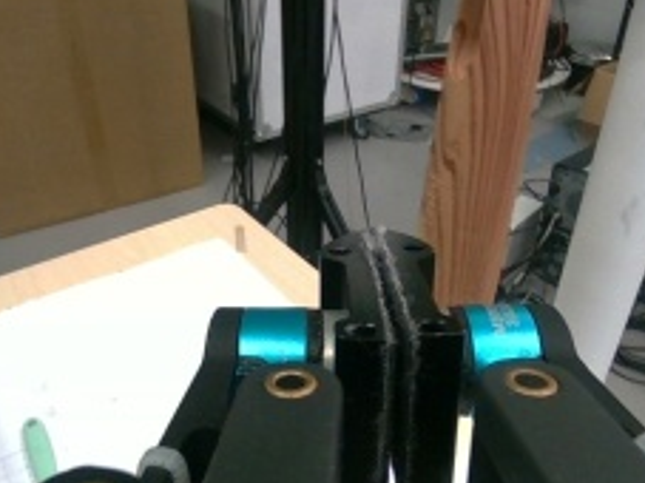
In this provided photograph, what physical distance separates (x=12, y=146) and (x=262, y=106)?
0.845 metres

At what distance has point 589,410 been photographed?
65mm

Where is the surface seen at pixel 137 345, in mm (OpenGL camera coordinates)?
(-187, -105, -619)

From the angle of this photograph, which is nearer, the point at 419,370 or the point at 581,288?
the point at 419,370

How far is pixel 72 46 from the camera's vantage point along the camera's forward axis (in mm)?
1814

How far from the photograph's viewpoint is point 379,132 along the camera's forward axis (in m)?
2.728

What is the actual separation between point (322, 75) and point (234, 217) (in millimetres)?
777

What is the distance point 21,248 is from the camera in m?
1.885

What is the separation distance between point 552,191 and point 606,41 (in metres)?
1.877

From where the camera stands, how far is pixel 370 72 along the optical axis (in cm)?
257.2

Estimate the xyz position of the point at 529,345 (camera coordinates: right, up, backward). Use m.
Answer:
(0.028, -0.014, -0.084)

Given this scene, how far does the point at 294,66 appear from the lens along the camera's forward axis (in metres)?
1.499

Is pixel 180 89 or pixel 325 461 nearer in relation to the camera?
pixel 325 461

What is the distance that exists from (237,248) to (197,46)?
74.27 inches

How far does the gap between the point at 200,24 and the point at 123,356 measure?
2032 millimetres

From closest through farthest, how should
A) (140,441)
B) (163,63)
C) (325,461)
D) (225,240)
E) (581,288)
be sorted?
1. (325,461)
2. (581,288)
3. (140,441)
4. (225,240)
5. (163,63)

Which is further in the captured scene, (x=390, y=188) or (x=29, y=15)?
(x=390, y=188)

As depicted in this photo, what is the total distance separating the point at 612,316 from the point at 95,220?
204.8 cm

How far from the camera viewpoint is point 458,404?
8.4cm

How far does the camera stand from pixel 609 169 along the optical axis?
0.145 metres

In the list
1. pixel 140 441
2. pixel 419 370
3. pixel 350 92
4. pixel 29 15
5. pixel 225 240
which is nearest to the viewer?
pixel 419 370

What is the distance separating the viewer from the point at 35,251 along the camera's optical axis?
186.6cm

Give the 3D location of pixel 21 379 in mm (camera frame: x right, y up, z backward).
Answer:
(-288, -132, -578)
